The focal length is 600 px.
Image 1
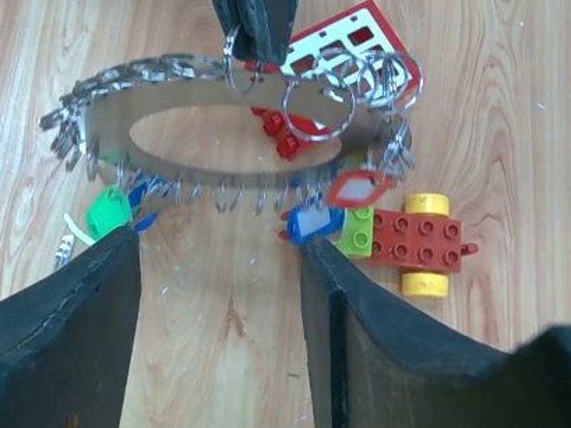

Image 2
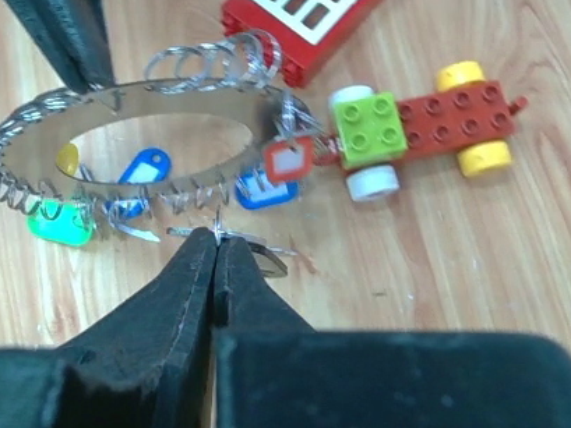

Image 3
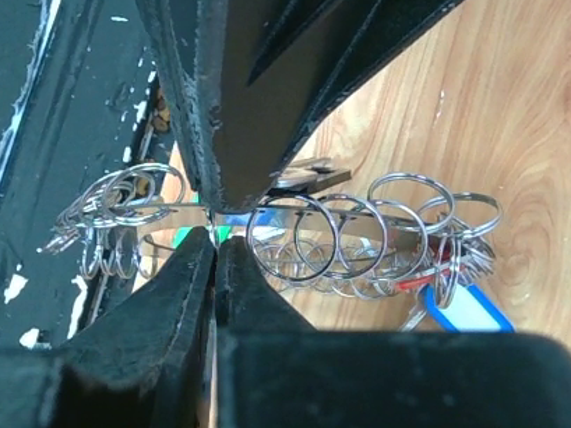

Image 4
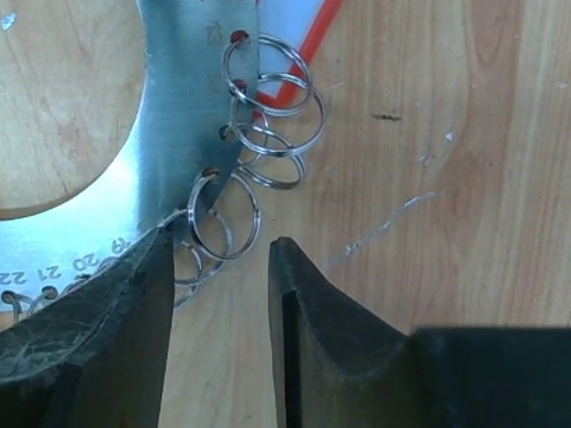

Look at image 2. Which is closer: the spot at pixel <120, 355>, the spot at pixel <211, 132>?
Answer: The spot at pixel <120, 355>, it seems.
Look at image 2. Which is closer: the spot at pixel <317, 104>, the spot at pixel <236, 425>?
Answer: The spot at pixel <236, 425> is nearer the lens.
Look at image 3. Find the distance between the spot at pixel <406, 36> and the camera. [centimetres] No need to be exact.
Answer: About 11 cm from the camera.
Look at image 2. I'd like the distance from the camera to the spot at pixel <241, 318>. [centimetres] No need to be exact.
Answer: It's 9 cm away.
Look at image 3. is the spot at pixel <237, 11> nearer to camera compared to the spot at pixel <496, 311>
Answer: Yep
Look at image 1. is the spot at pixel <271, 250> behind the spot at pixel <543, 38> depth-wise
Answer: Nope
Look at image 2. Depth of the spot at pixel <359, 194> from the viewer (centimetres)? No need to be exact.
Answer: The camera is 33 cm from the spot at pixel <359, 194>.
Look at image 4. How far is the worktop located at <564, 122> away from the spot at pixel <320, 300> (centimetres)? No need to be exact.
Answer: Close to 10 cm.
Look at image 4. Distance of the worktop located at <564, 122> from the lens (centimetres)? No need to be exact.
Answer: Depth: 16 cm.
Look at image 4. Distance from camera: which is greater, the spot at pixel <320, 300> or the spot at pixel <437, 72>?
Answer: The spot at pixel <437, 72> is farther.
